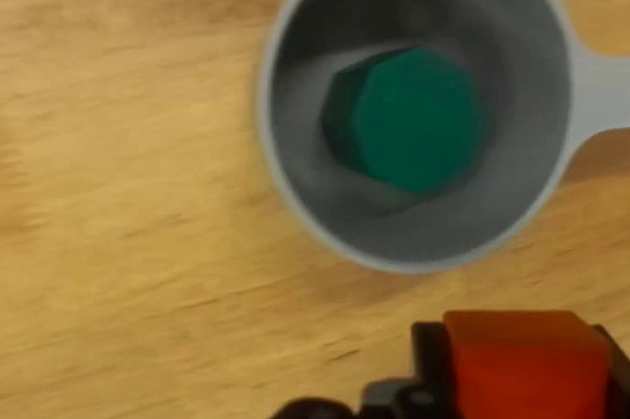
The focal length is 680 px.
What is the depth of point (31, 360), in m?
0.214
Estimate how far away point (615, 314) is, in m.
0.284
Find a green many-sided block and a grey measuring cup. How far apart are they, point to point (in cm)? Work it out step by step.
Green many-sided block: pixel (400, 112), depth ≈ 18.4 cm
Grey measuring cup: pixel (469, 6), depth ≈ 19.5 cm
Gap across the image ≈ 3.9 cm
Depth gap = 19.5 - 18.4 = 1.1 cm
Total distance = √(gap across the image² + depth gap²) = √(3.9² + 1.1²) = 4.1 cm
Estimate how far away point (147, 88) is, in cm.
20.3
